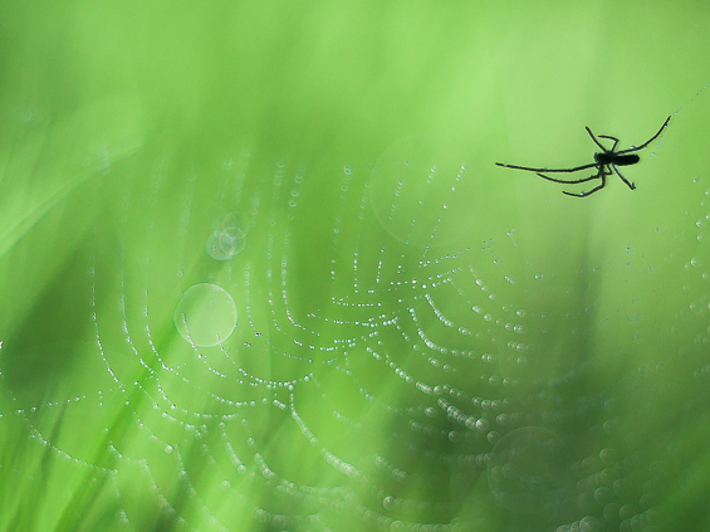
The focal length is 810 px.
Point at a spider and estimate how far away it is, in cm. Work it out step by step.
Position in the image: (600, 162)
Edges: (495, 165), (670, 121)
Span in pixels = sqrt((670 - 495)**2 + (165 - 121)**2) = 180 px
Actual span ~ 2.5 cm
Depth = focal length * actual span / span in pixels = 810 * 2.5 / 180 = 11.2 cm
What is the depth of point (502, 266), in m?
0.123
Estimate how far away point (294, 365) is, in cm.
9.9
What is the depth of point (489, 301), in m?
0.119
